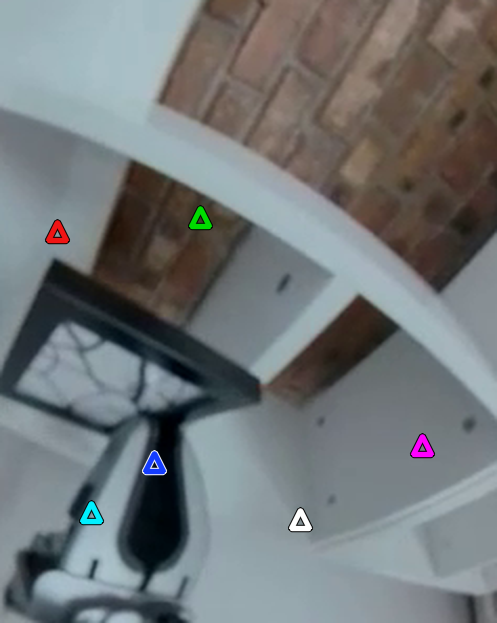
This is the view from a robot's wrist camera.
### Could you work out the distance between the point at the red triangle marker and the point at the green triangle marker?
The point at the green triangle marker lies at a distance from the point at the red triangle marker of about 0.203 m.

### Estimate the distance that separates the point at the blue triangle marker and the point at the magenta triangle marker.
The vector from the point at the blue triangle marker to the point at the magenta triangle marker has a length of 0.288 m.

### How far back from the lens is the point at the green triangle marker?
The point at the green triangle marker is at a depth of 0.462 m.

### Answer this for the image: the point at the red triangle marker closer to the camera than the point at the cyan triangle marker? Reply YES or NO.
NO.

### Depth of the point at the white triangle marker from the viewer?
Looking through the camera, the point at the white triangle marker is about 0.366 m away.

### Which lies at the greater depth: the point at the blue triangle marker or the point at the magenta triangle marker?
When the point at the blue triangle marker and the point at the magenta triangle marker are compared by camera distance, the farther is the point at the magenta triangle marker.

